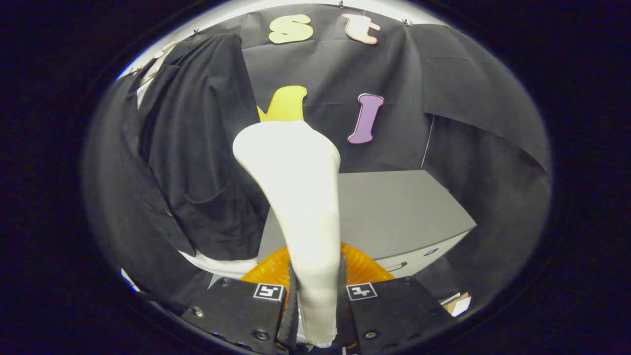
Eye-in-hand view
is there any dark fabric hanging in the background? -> Yes, black fabric covers the background.
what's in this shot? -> A fisheye view of a gripper with a smooth white object in front of it, a grey boxy unit behind, and colourful letters on black fabric.
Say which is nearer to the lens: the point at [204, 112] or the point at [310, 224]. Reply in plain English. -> Measured from the camera, the closer of the point at [204, 112] and the point at [310, 224] is the point at [310, 224].
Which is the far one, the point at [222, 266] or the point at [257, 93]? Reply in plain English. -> Depth comparison of the point at [222, 266] and the point at [257, 93]: the farther is the point at [257, 93].
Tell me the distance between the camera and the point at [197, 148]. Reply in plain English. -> The distance between the lens and the point at [197, 148] is 19.9 cm.
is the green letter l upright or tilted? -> The letter l is purple, not green, and it's tilted slightly.
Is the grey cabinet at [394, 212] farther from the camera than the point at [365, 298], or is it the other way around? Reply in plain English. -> Checking the grey cabinet at [394, 212] against the point at [365, 298], the farther from the camera turns out to be the grey cabinet at [394, 212].
